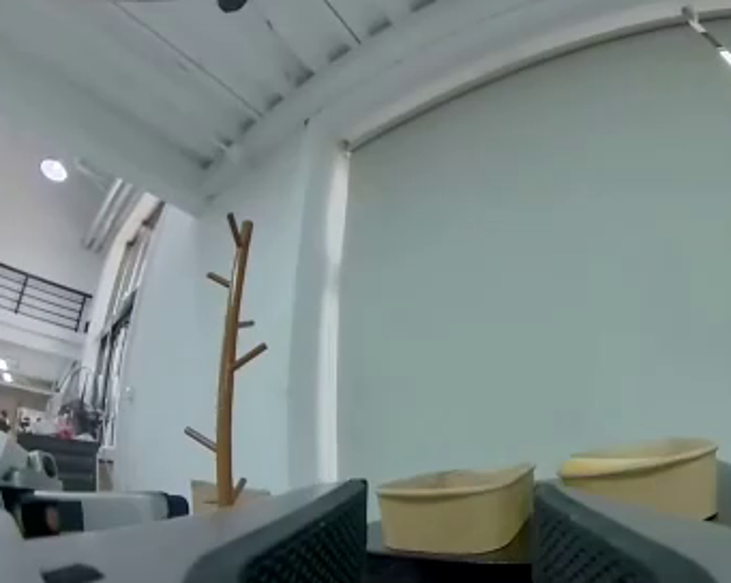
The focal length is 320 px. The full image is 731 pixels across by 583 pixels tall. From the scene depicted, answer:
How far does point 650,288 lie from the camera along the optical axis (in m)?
0.620

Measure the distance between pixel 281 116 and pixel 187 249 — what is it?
3.737 ft

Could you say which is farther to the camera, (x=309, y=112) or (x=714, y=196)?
(x=309, y=112)

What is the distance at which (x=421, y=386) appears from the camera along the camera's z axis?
3.131 feet

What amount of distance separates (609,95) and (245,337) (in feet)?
5.452

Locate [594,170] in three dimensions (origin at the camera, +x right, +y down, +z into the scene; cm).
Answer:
(68.1, -40.2, 82.1)

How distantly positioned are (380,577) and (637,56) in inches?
64.79

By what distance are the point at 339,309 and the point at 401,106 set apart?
0.996m

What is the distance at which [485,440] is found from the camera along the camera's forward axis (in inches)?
30.40

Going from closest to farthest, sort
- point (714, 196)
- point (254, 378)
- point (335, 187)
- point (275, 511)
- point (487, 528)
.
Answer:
1. point (275, 511)
2. point (487, 528)
3. point (714, 196)
4. point (254, 378)
5. point (335, 187)

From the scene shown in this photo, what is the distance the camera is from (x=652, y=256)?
63.8 cm

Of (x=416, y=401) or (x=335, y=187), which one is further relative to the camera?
(x=335, y=187)

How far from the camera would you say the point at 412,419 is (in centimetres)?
93.6

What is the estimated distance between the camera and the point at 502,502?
174 mm

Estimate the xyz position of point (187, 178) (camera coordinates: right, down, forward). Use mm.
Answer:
(-1261, -789, 2230)

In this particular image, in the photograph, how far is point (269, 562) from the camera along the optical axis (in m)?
0.053

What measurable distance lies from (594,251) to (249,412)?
4.081ft

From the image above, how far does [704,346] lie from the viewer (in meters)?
0.492

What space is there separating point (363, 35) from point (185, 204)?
163.1cm

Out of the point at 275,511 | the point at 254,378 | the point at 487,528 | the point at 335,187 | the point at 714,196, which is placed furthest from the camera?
the point at 335,187

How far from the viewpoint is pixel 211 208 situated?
2235 mm

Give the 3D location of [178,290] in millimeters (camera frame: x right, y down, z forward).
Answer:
(-1248, -27, 2145)

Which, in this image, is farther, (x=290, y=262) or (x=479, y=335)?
(x=290, y=262)
